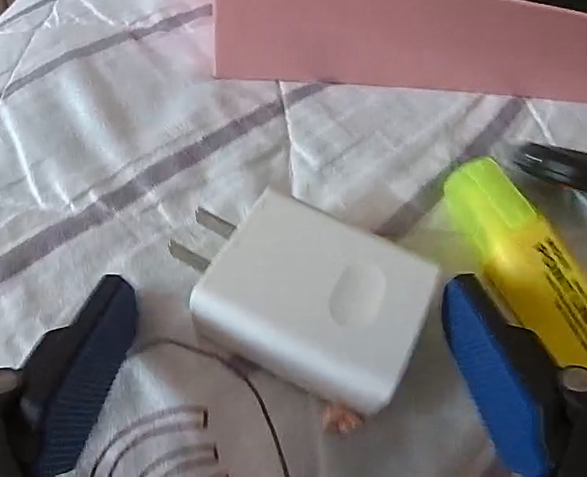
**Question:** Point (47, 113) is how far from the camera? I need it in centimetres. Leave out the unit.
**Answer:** 14.7

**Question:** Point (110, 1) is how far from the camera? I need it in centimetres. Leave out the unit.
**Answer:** 18.9

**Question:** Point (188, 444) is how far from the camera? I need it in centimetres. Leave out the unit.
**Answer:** 10.2

